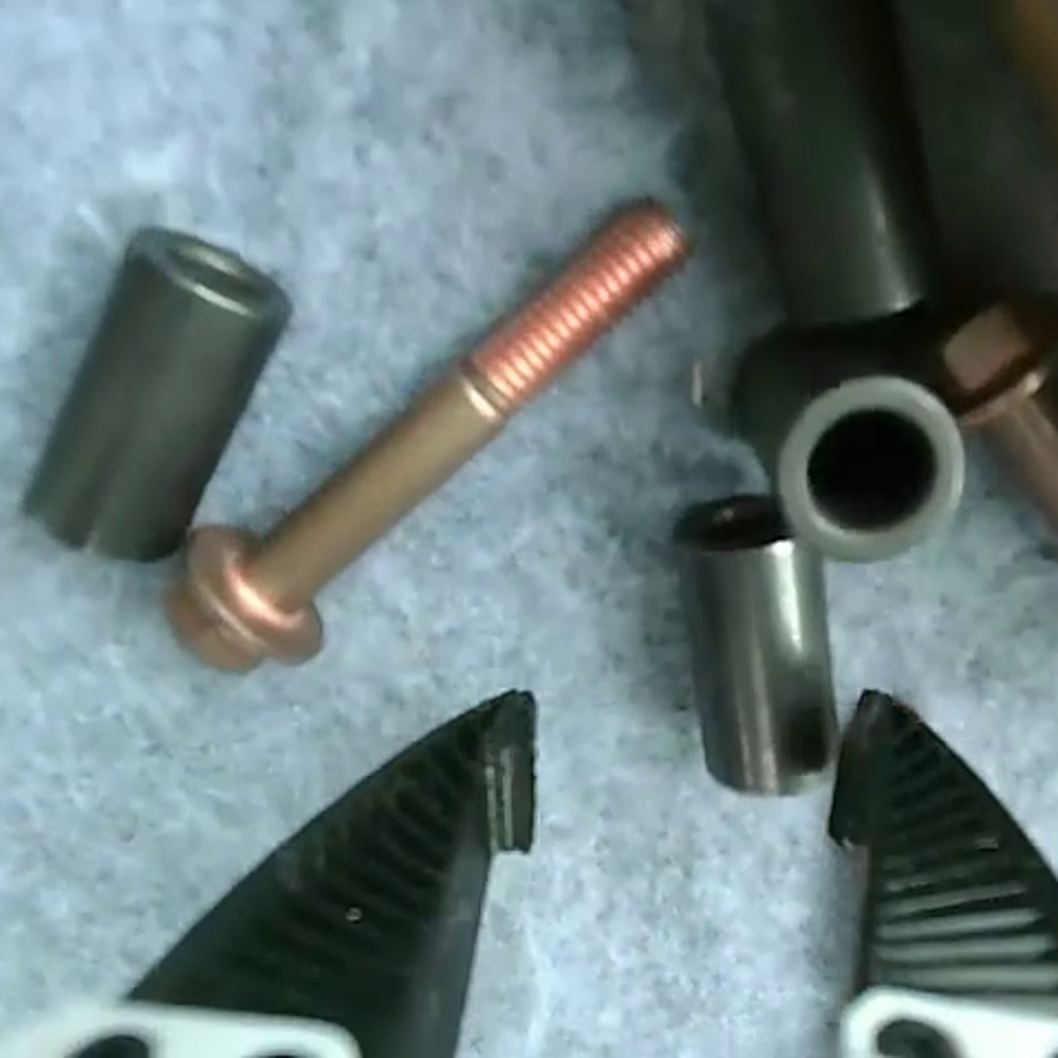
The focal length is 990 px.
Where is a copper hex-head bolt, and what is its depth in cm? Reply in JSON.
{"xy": [243, 611], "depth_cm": 11.6}
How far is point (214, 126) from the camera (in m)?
0.11
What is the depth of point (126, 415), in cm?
10.7
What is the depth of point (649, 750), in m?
0.14
